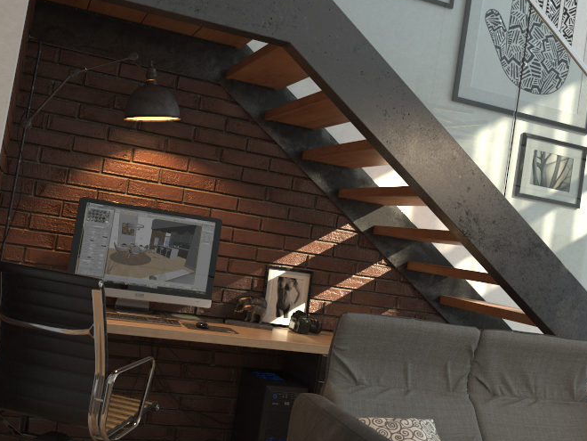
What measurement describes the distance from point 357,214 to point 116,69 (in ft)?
5.04

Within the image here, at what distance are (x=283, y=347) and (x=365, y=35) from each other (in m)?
1.51

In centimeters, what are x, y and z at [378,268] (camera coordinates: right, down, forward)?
(50, 28, 461)

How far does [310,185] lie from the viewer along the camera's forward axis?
4468 millimetres

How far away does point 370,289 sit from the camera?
4.60 m

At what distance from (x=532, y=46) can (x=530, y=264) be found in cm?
100

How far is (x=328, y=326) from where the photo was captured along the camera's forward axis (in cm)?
452

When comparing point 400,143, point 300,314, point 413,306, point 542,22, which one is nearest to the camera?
point 400,143

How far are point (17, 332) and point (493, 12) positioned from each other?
7.89 feet

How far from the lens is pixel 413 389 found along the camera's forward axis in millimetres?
3217

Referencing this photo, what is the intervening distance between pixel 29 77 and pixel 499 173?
2.33 meters

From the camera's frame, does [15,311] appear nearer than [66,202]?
Yes

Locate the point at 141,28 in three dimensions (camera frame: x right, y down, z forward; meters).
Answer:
(-0.78, -0.99, 4.13)

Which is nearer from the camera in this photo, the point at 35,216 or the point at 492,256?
the point at 492,256

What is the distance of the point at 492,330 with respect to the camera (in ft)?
10.9

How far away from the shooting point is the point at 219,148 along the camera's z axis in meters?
4.29

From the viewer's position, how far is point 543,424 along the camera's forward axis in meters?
3.32

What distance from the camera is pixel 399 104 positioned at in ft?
10.8

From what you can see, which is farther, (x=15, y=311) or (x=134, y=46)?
(x=134, y=46)

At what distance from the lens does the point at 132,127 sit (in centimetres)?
414

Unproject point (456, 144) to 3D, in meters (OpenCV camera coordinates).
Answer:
(0.71, -0.33, 3.40)

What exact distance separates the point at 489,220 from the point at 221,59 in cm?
173

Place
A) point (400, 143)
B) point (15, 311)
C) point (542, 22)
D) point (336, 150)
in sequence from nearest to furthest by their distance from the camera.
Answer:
point (15, 311)
point (400, 143)
point (542, 22)
point (336, 150)
